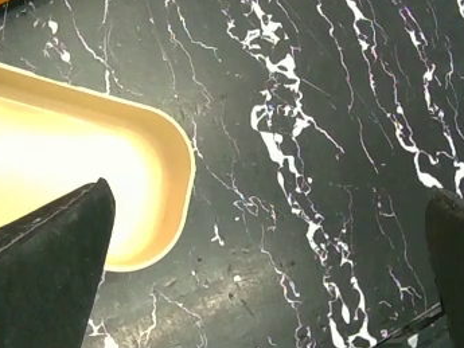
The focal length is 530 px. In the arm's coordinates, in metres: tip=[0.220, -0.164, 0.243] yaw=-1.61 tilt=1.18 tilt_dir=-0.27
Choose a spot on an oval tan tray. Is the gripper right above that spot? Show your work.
Oval tan tray: at (50, 137)
Going straight down, the gripper lands at: (95, 231)
Error right in the image ~ -0.034 m
Error up in the image ~ 0.057 m
Image right, in the arm's axes = (cos(yaw), sin(yaw)) = (cos(-1.61), sin(-1.61)) = (-0.039, -0.999)
Image up, in the arm's axes = (-sin(yaw), cos(yaw)) = (0.999, -0.039)
Move = error right * image right + error up * image up = -0.034 * (-0.039, -0.999) + 0.057 * (0.999, -0.039) = (0.058, 0.032) m
Target = tip + move = (0.220, -0.164) + (0.058, 0.032) = (0.278, -0.132) m
Length of the move = sqrt(0.058**2 + 0.032**2) = 0.066 m
Lined up (within 0.02 m)? 0.066 >= 0.02, so no
